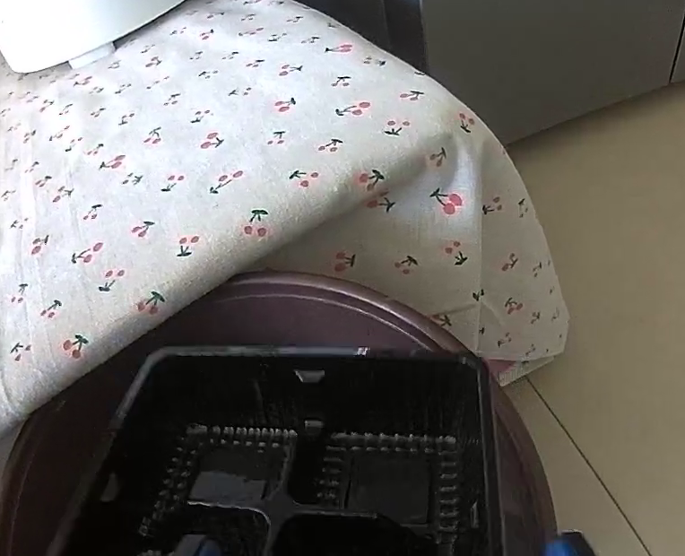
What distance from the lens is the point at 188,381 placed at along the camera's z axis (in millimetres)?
193

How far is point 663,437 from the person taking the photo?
0.44 metres

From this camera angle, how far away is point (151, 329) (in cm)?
24.9

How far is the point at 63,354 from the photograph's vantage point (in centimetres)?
22.2

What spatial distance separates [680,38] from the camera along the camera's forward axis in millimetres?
613

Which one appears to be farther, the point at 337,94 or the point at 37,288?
the point at 337,94

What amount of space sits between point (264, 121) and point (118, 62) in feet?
0.67

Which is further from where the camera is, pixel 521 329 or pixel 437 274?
pixel 521 329

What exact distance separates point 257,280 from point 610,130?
0.62 meters

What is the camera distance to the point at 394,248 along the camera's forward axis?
0.987 feet

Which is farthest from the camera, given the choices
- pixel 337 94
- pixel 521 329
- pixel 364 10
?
pixel 364 10

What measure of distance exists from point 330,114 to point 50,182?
178 millimetres

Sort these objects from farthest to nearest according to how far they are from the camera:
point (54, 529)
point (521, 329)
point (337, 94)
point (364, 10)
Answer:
1. point (364, 10)
2. point (521, 329)
3. point (337, 94)
4. point (54, 529)

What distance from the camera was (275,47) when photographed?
355 millimetres

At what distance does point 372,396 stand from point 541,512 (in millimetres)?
74

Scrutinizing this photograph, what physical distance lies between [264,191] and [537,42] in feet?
1.38

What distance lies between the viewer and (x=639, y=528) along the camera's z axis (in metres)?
0.40

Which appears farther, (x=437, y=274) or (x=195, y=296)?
(x=437, y=274)

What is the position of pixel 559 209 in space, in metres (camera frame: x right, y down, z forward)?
(0.249, -0.088, 0.612)

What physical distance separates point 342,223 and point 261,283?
0.05 meters

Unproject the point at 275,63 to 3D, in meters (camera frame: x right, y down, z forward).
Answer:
(-0.044, -0.141, 0.339)

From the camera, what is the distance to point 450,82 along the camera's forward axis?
0.52m

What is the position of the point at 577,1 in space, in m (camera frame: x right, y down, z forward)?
(0.238, -0.312, 0.505)
